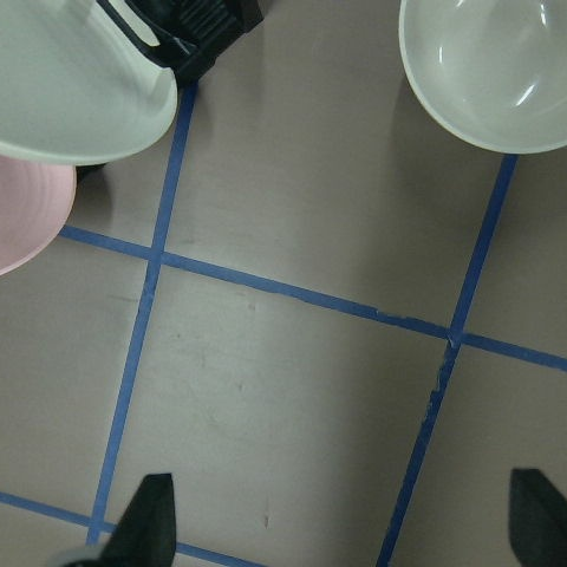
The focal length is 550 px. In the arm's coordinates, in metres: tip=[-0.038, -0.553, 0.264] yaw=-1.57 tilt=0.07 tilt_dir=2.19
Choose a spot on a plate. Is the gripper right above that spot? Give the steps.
Plate: at (26, 79)
Going straight down, the gripper lands at: (331, 308)
Gap right in the image ≈ -0.176 m
Gap up in the image ≈ 0.154 m
Image right, in the arm's axes = (cos(yaw), sin(yaw)) = (cos(-1.57), sin(-1.57)) = (0.001, -1.000)
Image up, in the arm's axes = (-sin(yaw), cos(yaw)) = (1.000, 0.001)
Move = gap right × image right + gap up × image up = -0.176 × (0.001, -1.000) + 0.154 × (1.000, 0.001) = (0.154, 0.176) m
Goal = tip + move = (-0.038, -0.553) + (0.154, 0.176) = (0.116, -0.377) m
Length of the move = √(0.154² + 0.176²) = 0.234 m
Lined up (within 0.02 m)? 0.234 ≥ 0.02, so no
